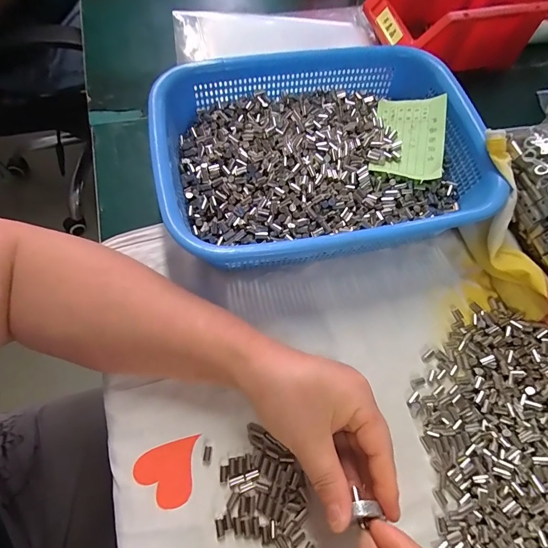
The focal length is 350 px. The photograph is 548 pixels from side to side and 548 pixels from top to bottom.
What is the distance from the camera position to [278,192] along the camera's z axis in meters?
0.307

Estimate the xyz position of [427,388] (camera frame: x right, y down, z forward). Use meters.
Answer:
(0.126, 0.094, 0.290)

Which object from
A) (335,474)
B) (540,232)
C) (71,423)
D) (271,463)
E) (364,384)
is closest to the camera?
(335,474)

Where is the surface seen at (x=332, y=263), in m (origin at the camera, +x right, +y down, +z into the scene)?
(0.055, -0.010, 0.330)

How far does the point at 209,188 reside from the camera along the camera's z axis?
0.311m

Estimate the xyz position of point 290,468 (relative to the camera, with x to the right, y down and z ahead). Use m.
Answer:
(0.012, 0.142, 0.258)

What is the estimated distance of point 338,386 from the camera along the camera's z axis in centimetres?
21.9

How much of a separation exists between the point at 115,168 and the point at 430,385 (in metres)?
0.364

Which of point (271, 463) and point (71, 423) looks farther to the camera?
point (71, 423)

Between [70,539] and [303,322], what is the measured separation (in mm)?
332

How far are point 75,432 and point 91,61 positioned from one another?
47.0cm

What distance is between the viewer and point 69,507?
0.357 m

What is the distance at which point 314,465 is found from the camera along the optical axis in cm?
21.0

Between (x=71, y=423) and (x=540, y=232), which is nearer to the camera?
(x=540, y=232)

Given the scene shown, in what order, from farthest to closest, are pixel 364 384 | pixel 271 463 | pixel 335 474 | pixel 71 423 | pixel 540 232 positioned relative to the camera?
pixel 71 423 > pixel 540 232 > pixel 271 463 > pixel 364 384 > pixel 335 474

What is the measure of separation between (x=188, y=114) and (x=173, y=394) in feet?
0.846

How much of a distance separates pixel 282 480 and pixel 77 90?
2.967 feet

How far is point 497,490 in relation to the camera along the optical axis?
0.255 meters

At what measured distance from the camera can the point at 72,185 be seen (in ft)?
3.903

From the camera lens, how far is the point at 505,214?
294 millimetres

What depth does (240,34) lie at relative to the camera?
0.419 m

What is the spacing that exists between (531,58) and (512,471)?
505 millimetres
